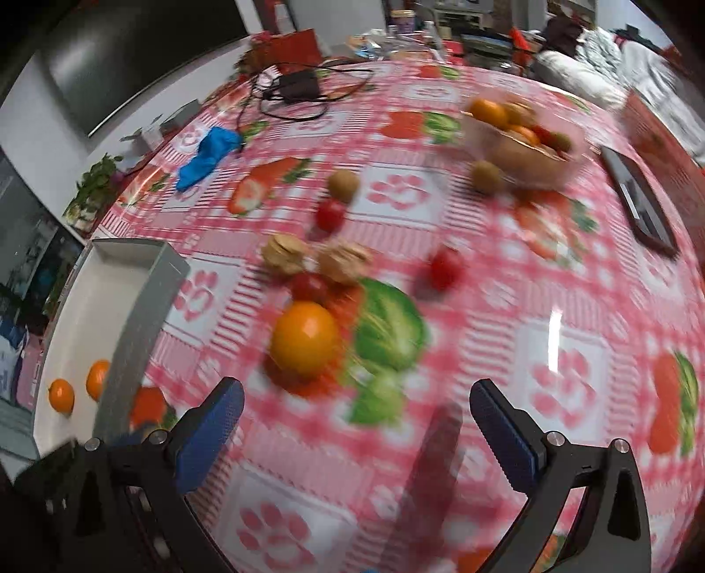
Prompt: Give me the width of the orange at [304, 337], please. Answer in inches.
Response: 1.2 inches.

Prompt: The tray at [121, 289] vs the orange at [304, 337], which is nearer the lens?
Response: The orange.

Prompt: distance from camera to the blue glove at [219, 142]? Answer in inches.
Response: 10.7 inches.

